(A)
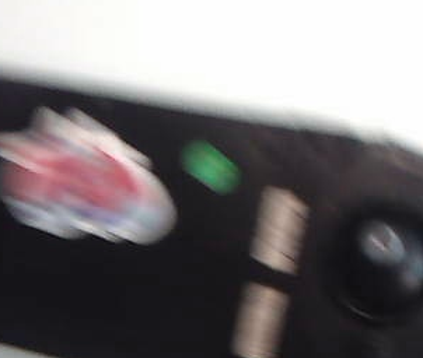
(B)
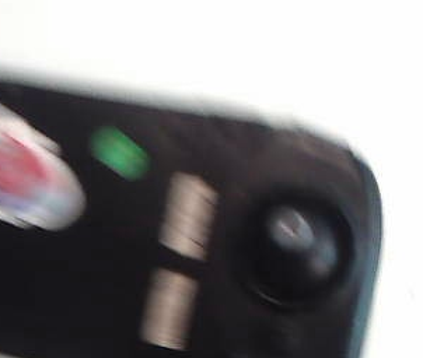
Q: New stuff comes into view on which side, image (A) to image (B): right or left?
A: right
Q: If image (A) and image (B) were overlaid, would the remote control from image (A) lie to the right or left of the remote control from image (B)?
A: right
